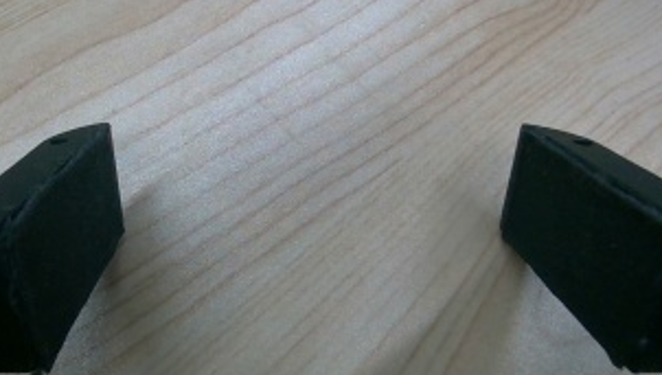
Measured from the camera, the point at (237,292) is 9.4 centimeters away.
Seen from the camera, the point at (343,66) lies at a depth of 11.6 centimeters.
The distance from the point at (187,187) to the point at (237,292) is 2.5 centimeters.
Straight-line distance, the point at (606,163) to the point at (581,334): 3.9 centimeters.
Comparing how far the point at (187,187) and the point at (606,163) are from the camera, the nearer is the point at (606,163).
The camera sees the point at (82,62) at a depth of 10.8 centimeters.
The point at (581,334) has a depth from the camera of 9.9 centimeters.
Along the camera's viewing axis, the point at (516,299) is 10.0 centimeters out.
